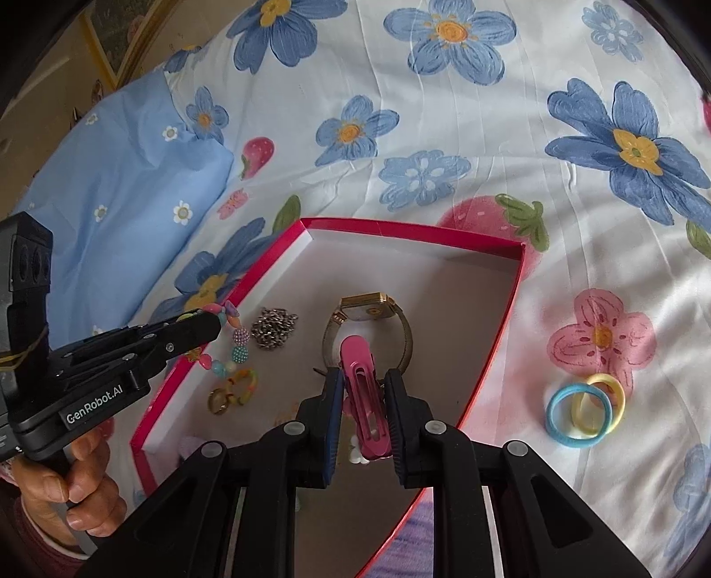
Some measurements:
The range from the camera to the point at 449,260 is 19cm.
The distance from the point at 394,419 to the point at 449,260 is 13cm.
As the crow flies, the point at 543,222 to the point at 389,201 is 17cm.
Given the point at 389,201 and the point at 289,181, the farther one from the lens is the point at 289,181.
